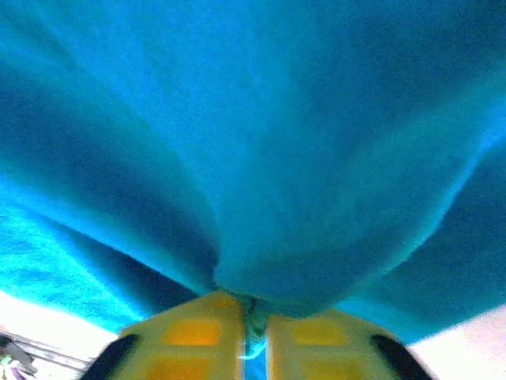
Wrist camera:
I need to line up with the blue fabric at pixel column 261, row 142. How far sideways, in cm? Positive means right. +0.1
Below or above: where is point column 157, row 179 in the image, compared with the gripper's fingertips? above
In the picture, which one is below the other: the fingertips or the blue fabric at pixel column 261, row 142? the fingertips
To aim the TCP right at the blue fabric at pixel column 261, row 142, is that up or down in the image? up
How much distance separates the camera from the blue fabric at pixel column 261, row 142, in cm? 8.1
